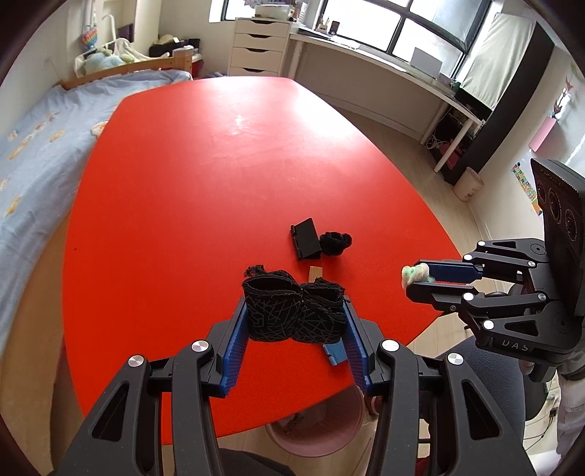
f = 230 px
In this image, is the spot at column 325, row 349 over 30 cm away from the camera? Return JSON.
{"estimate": false}
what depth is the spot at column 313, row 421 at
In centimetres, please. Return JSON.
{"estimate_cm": 47.9}
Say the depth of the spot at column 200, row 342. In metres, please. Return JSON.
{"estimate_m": 0.076}
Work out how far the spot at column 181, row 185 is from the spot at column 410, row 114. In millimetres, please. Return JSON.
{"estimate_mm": 2129}
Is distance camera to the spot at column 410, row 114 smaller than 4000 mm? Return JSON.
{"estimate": true}
